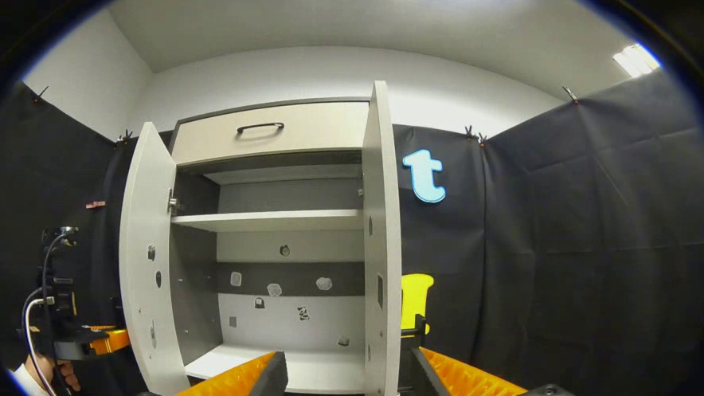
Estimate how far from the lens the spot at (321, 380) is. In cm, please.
44cm
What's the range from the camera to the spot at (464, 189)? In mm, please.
1021mm
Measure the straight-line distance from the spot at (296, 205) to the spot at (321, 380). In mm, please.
563mm
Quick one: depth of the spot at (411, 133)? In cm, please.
113cm
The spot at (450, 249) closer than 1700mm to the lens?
yes
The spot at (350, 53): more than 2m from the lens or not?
no
